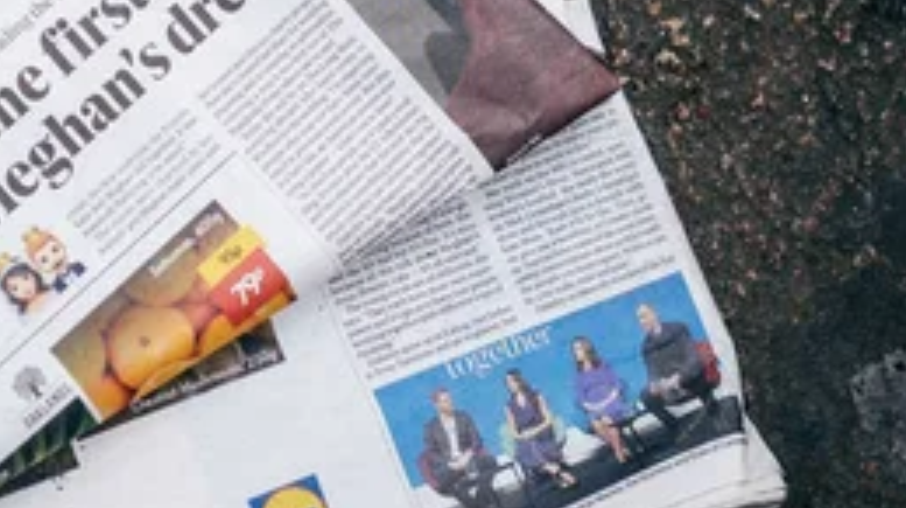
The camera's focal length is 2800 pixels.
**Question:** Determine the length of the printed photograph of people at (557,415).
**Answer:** Best guess, 4.2 inches.

